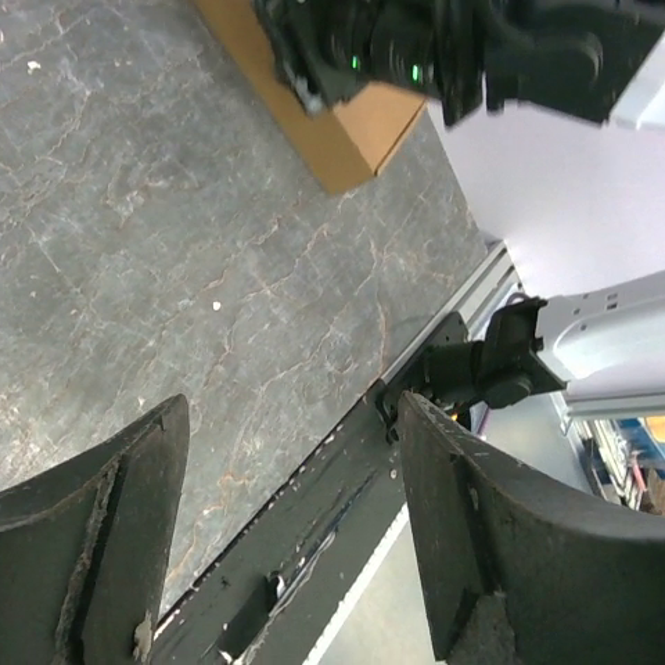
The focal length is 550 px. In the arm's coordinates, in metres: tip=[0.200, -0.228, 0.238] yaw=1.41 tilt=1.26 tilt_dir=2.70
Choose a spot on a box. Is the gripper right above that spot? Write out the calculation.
Box: at (348, 142)
Where the gripper would land: (32, 452)
Error right in the image ≈ 0.214 m
Error up in the image ≈ 0.279 m
Image right, in the arm's axes = (cos(yaw), sin(yaw)) = (cos(1.41), sin(1.41)) = (0.160, 0.987)
Image up, in the arm's axes = (-sin(yaw), cos(yaw)) = (-0.987, 0.160)
Move = error right × image right + error up × image up = 0.214 × (0.160, 0.987) + 0.279 × (-0.987, 0.160) = (-0.241, 0.256) m
New position = tip + move = (0.200, -0.228) + (-0.241, 0.256) = (-0.041, 0.028) m
Length of the move = √((-0.241)² + 0.256²) = 0.352 m
Lined up (within 0.02 m)? 0.352 ≥ 0.02, so no
